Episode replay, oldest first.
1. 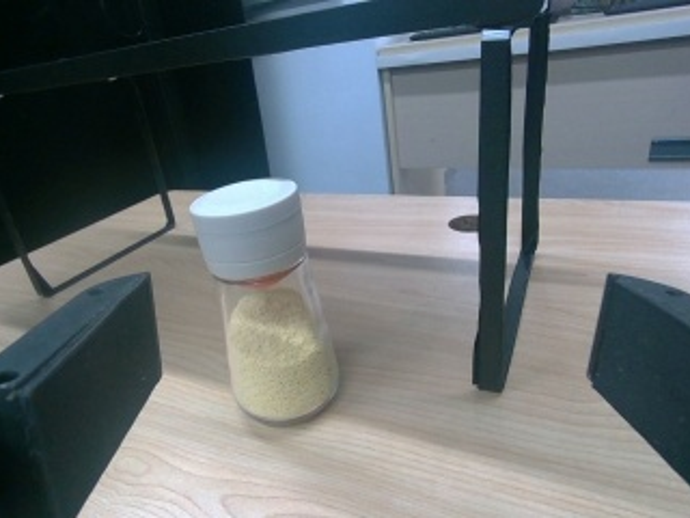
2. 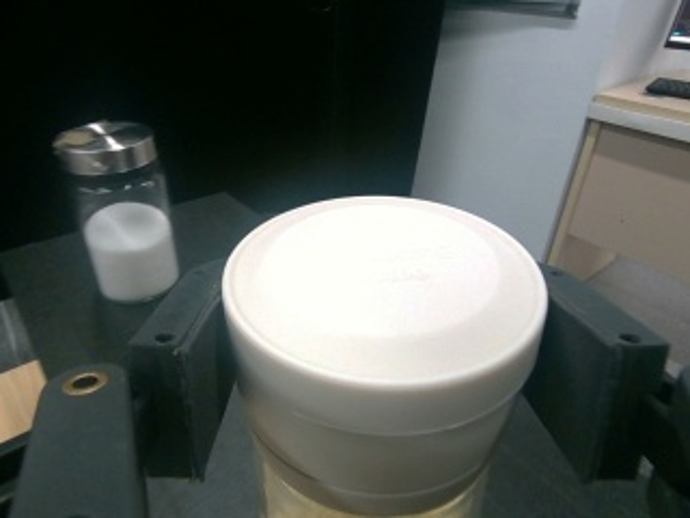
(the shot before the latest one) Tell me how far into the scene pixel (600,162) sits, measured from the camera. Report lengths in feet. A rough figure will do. The camera is 5 feet from pixel (600,162).
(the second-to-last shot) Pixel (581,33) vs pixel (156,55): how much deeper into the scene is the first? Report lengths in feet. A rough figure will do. Pixel (581,33) is 4 feet farther back.
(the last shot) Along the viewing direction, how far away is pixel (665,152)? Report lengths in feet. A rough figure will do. I'd say 5 feet.
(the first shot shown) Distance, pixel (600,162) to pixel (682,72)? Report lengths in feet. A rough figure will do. Roughly 1 foot in a straight line.
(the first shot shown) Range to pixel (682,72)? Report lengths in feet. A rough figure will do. It's 5 feet away.
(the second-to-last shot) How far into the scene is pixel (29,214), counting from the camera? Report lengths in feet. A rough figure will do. I'd say 4 feet.
